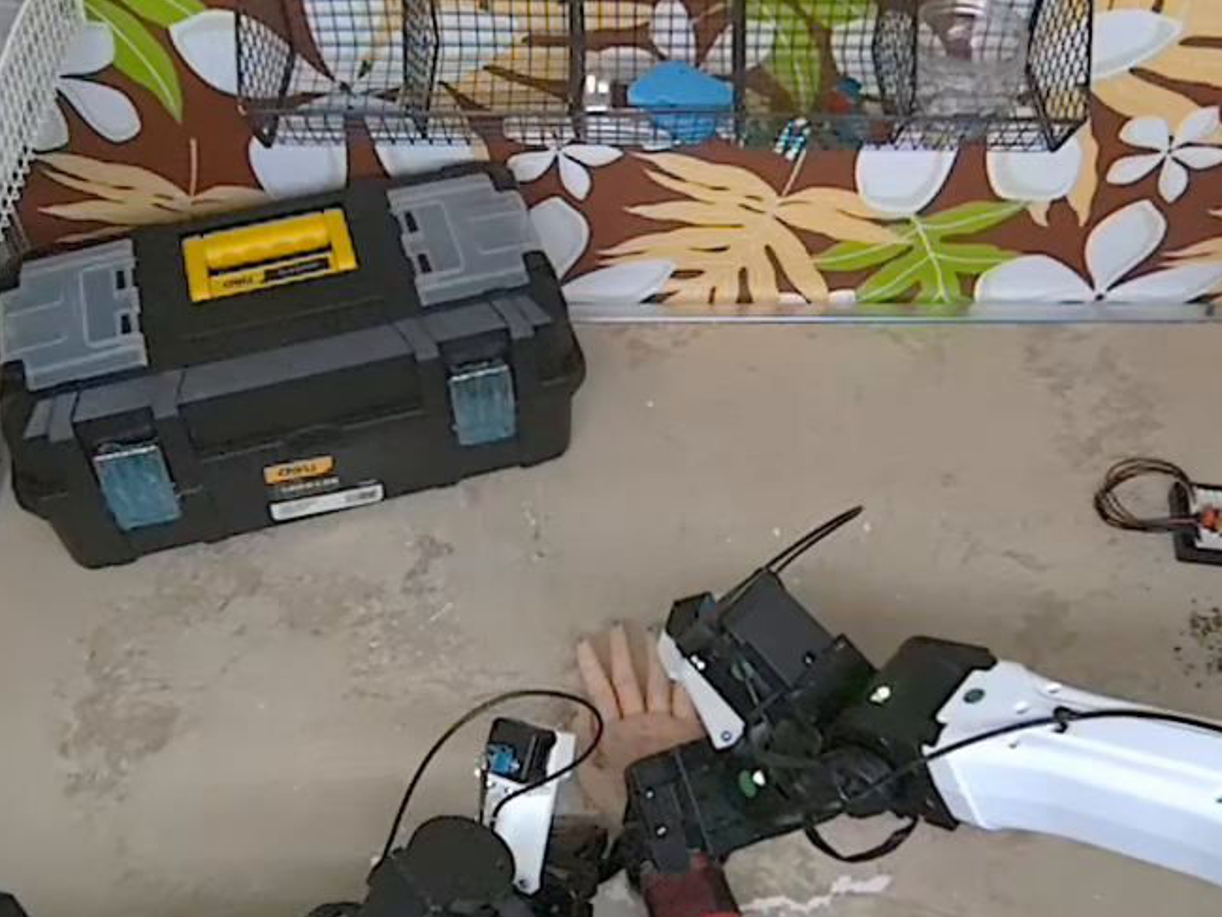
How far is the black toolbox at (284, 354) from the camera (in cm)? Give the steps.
Endpoints: (253, 198), (315, 510)
Actual size ~ 24.4 cm
Size in pixels = sqrt((315 - 253)**2 + (510 - 198)**2) = 318 px
Focal length ~ 1380 px
Distance = focal length * actual size / size in pixels = 1380 * 24.4 / 318 = 105.9 cm
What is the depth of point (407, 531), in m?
1.087
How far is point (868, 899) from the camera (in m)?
0.905
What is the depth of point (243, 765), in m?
0.978
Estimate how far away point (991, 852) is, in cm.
92.6
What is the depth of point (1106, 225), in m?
1.204
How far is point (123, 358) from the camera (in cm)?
95.7
